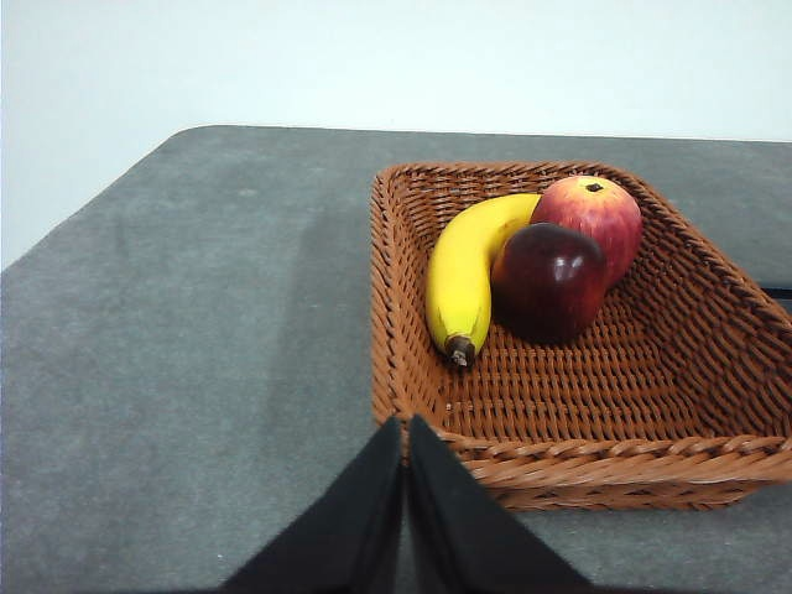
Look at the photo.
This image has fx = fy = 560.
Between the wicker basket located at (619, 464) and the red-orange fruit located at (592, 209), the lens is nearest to the wicker basket.
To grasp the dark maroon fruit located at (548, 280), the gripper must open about 6.1 centimeters.
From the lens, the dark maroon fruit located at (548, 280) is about 30.2 centimeters away.
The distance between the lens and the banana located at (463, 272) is 31.6 centimeters.
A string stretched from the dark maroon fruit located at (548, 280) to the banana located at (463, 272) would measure 4.7 centimeters.
